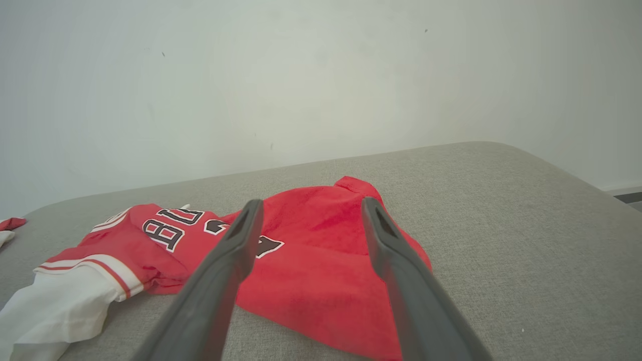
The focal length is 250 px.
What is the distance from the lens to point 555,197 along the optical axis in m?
0.278

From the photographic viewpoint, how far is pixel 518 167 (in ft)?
1.153

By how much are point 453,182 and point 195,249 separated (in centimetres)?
32.1

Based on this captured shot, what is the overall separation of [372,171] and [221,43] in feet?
1.424

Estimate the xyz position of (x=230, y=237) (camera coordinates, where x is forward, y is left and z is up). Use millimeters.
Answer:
(87, 32, -13)

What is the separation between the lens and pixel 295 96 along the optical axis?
565 mm

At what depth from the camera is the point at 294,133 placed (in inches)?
23.84

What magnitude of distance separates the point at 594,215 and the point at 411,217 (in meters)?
0.191

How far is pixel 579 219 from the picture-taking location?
0.798 ft

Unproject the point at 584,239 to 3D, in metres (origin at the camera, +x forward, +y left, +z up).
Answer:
(0.221, -0.249, -0.038)

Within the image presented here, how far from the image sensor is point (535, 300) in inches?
7.14

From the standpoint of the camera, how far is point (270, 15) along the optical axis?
0.494 metres

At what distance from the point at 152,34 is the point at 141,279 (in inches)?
21.96

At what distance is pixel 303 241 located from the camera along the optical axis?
0.830 ft

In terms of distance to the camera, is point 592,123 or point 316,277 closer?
point 316,277

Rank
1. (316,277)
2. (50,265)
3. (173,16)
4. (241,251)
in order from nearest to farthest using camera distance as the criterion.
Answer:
(241,251) < (316,277) < (50,265) < (173,16)

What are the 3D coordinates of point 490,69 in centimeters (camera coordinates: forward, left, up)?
(52.8, -37.4, 28.8)

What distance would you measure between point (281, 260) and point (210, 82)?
1.699 feet

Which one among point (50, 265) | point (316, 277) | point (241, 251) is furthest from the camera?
point (50, 265)

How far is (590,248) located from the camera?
21.1 cm

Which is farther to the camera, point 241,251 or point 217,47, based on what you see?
point 217,47

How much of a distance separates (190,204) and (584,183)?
1.791 feet
